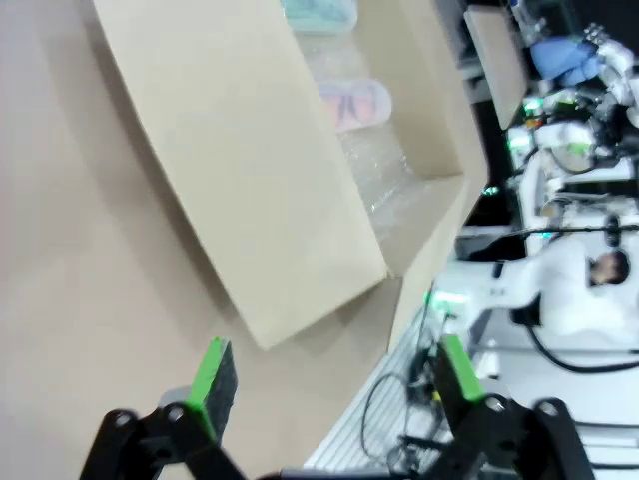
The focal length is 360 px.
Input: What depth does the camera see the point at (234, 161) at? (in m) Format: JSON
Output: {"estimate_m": 0.249}
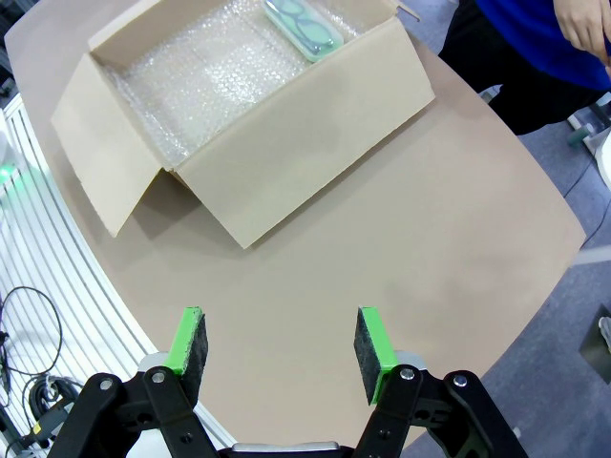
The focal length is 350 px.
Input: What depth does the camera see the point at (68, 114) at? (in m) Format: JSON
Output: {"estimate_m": 0.385}
